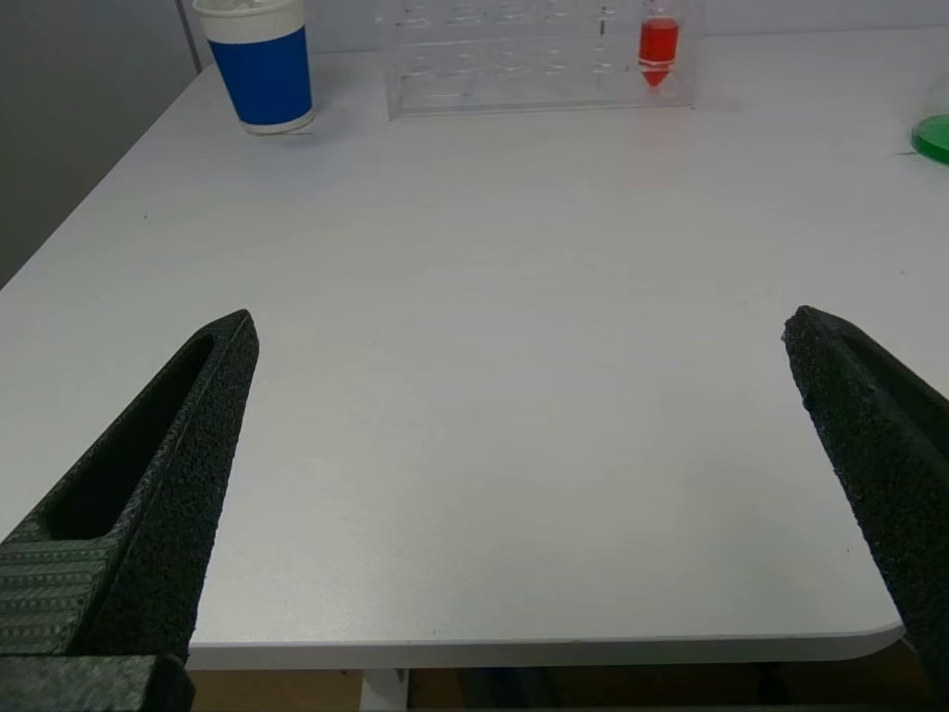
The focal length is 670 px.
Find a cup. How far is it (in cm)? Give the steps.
Pixel: (257, 26)
Endpoints: (216, 62), (308, 54)
Size in pixels = √((308 - 216)² + (62 - 54)²) = 92 px
Physical size ≈ 6.6 cm
Distance = focal length × physical size / size in pixels = 670 × 6.6 / 92 = 48.1 cm
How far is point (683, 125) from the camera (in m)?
0.499
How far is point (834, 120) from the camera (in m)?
0.492
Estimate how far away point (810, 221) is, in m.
0.389
